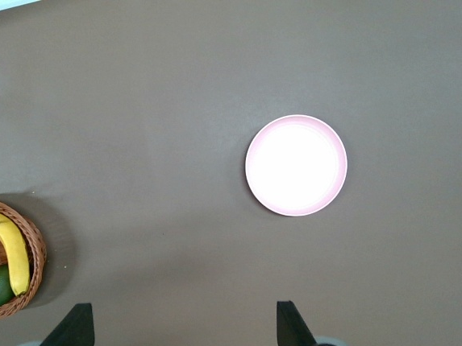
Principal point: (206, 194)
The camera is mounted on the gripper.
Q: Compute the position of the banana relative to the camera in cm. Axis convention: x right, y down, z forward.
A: (-38.3, 7.5, 59.8)
